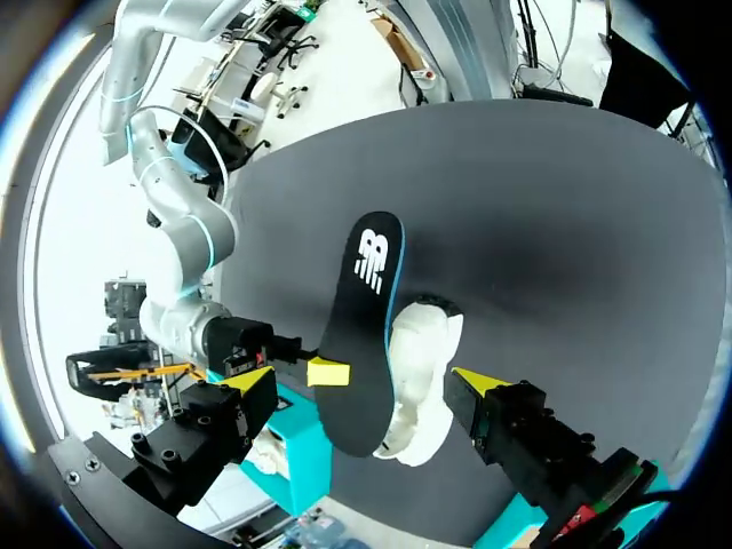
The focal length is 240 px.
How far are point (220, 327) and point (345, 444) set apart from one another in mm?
196

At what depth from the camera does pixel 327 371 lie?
219 mm

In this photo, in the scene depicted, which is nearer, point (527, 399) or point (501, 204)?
point (527, 399)

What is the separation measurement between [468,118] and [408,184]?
0.590 feet

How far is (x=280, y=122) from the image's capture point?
1.963 meters

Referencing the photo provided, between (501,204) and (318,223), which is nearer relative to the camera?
(501,204)

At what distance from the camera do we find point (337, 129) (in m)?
0.503

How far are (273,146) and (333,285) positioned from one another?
213.4cm

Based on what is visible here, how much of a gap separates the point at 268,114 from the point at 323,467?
306.5cm

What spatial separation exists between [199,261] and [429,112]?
1.594 ft

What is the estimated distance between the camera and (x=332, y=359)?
231 mm

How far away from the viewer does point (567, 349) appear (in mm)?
253

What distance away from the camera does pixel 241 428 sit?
0.072 m

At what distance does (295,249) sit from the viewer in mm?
548

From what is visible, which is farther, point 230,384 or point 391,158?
point 391,158

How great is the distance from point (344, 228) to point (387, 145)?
0.627 feet

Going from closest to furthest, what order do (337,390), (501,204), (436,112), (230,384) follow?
(230,384) → (337,390) → (501,204) → (436,112)

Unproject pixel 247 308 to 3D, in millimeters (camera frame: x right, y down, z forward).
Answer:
(-345, 82, 655)

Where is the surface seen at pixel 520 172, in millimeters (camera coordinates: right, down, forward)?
(249, -173, 298)

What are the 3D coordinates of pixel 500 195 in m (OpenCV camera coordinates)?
(0.213, -0.134, 0.319)

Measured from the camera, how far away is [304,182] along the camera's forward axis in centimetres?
54.9

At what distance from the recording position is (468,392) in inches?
3.24

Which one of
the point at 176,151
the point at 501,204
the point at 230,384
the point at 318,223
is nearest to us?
the point at 230,384
